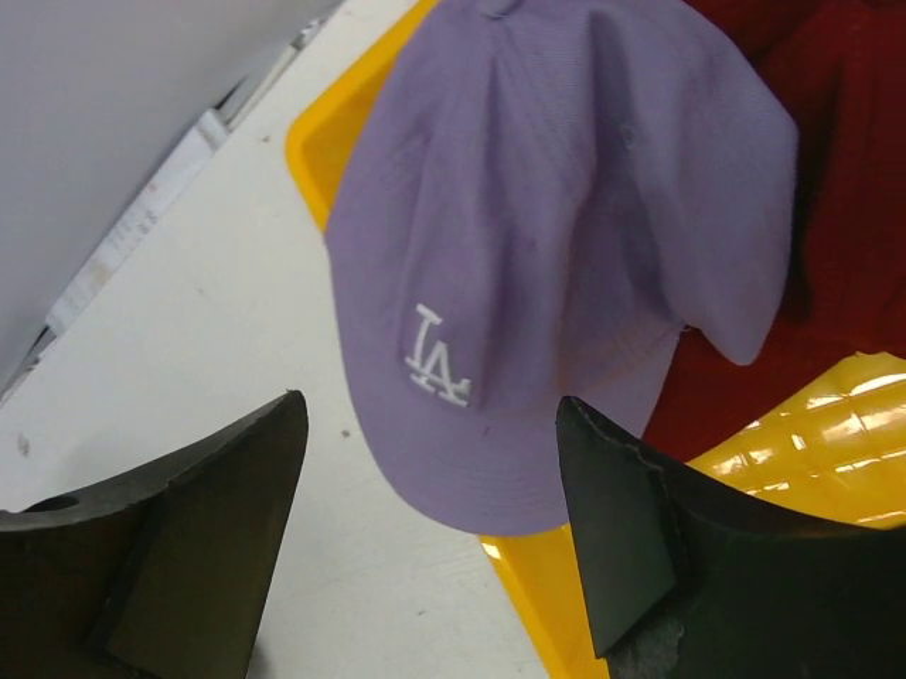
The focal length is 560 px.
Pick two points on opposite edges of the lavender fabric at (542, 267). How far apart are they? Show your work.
Actual span ≈ 18.6 cm
Edge pixels: (331, 267), (786, 267)
Apparent span = 786 - 331 = 455 px
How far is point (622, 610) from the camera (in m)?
0.093
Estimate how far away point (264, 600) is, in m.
0.120
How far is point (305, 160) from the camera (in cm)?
28.3
